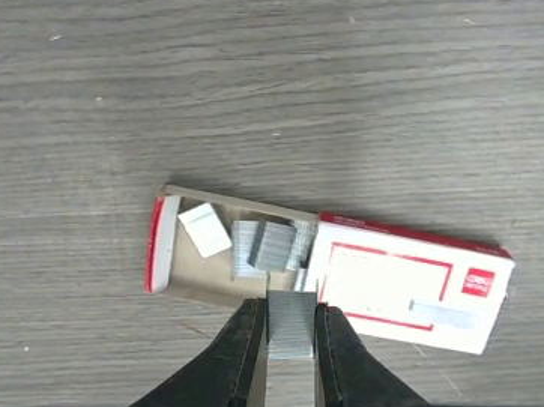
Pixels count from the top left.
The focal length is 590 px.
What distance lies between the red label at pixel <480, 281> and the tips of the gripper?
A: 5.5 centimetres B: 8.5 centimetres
B
